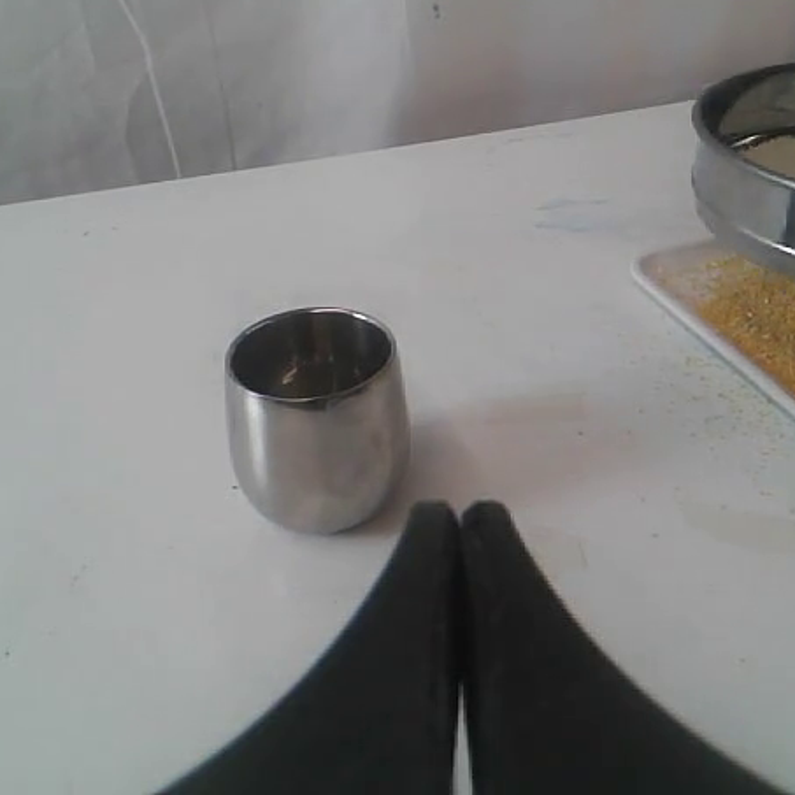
Tell me if the small steel cup @ [316, 418] would slide into a 5 centimetres opening without touching the sides.
Options: Yes | No
Answer: No
